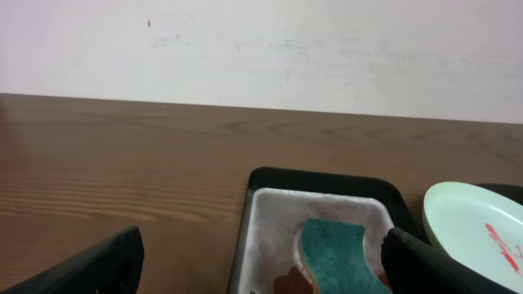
1. Were the wrist camera rolled upside down about its lens axis, would the brown-red stain at 509,254 show up to the right or left of the green sponge at 331,248?
Left.
2. Would you agree or disagree that, from the camera's view, the green sponge at 331,248 is not on the gripper's left?
Agree.
